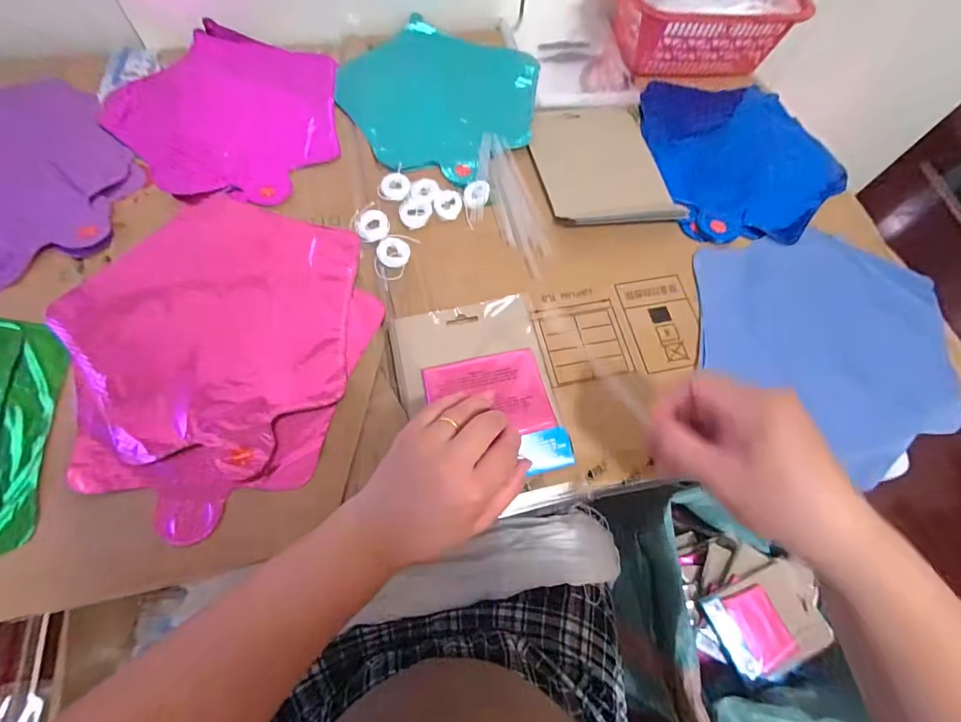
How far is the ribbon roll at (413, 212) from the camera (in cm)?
40.5
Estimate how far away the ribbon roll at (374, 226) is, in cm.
39.5
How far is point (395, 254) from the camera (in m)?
0.382
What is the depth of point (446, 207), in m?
0.411
